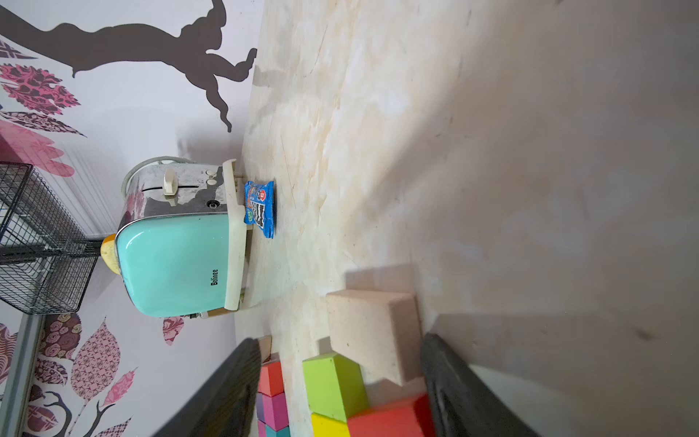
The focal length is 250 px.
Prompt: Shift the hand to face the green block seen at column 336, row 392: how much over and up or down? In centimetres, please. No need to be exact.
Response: Left 0 cm and down 6 cm.

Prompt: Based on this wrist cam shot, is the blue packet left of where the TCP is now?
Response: Yes.

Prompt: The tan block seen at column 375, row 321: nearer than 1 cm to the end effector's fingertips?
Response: No.

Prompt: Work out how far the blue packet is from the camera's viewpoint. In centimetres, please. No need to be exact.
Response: 31 cm.

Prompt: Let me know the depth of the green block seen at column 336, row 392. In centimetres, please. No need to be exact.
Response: 14 cm.

